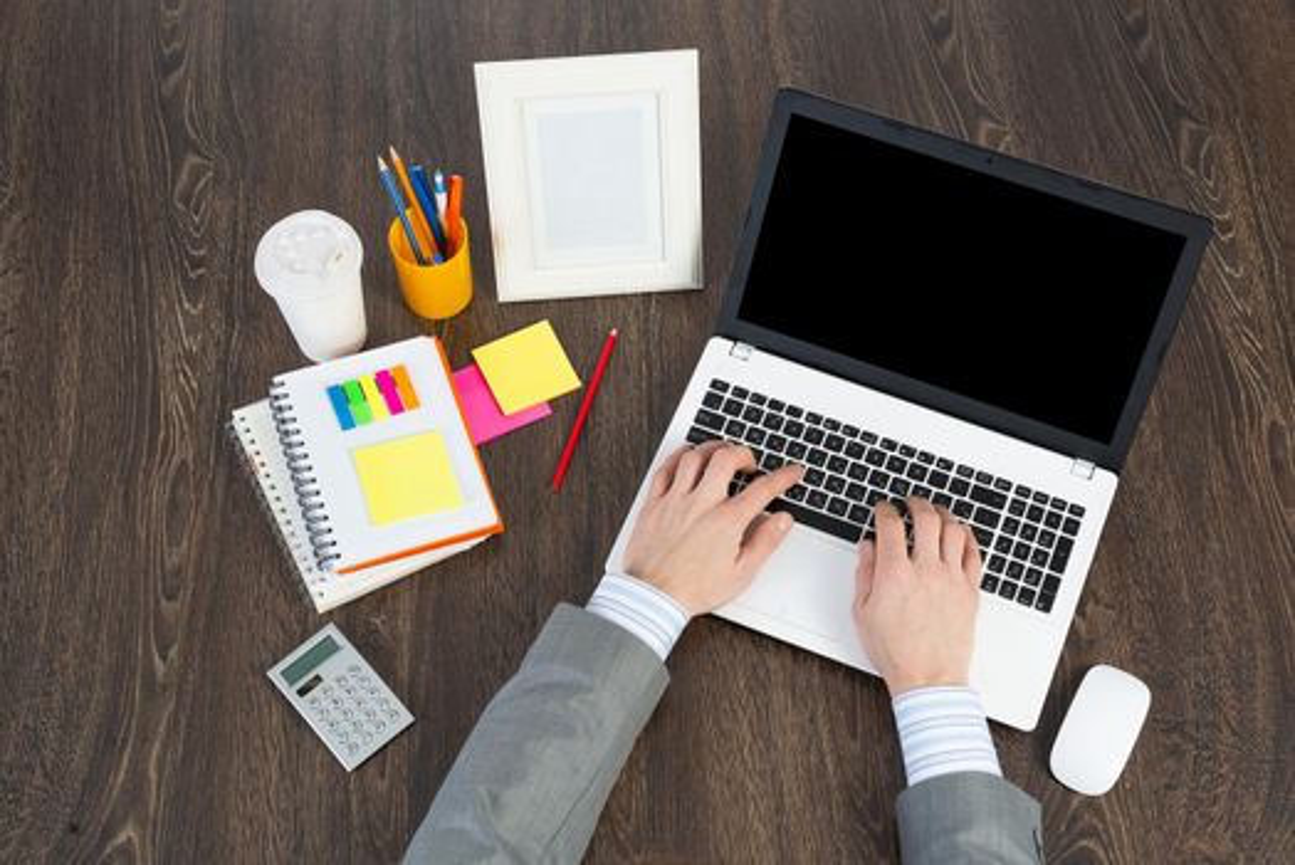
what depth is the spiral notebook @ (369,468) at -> 1.53 m.
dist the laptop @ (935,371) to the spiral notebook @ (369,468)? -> It comes to 0.51 m.
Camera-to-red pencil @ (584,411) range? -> 1.60 m from the camera.
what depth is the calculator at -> 1.48 m from the camera.
